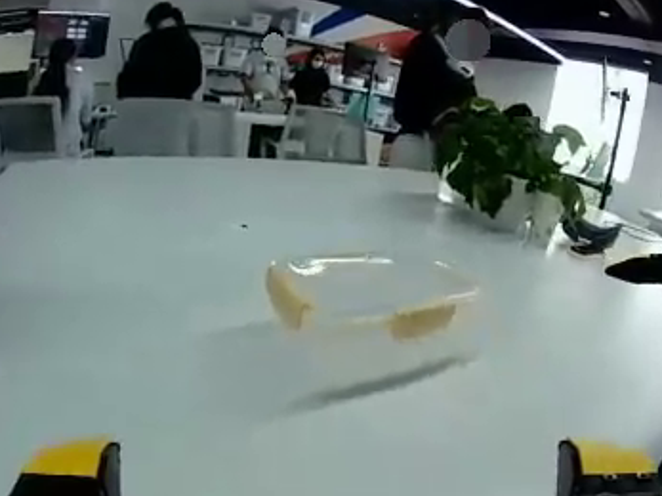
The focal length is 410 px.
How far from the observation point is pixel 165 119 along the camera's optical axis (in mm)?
1416

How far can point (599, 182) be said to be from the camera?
83.13 inches

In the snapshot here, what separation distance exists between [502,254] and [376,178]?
598 millimetres

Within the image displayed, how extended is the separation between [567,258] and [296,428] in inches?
28.53

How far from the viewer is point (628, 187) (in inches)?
178.46

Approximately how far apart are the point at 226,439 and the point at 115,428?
0.076 meters

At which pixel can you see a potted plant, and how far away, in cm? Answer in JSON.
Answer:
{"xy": [506, 159], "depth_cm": 76.9}

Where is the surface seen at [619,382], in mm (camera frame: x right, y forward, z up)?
(309, 336, -145)

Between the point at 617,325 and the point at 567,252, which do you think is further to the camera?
the point at 567,252

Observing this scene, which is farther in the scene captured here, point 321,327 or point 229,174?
point 229,174

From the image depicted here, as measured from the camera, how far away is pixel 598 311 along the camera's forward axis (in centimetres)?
50.8

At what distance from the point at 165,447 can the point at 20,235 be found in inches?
17.78

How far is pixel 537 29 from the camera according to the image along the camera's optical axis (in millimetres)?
4625

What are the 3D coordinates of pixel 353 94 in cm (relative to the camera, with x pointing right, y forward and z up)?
(26.9, 484.9, 194.0)

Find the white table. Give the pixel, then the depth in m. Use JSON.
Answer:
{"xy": [44, 294], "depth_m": 0.344}

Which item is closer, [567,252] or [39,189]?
[39,189]

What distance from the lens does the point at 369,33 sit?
5779mm

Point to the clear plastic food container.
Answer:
[369, 308]

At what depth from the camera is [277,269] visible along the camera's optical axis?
0.326m

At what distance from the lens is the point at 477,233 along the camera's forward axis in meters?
0.791
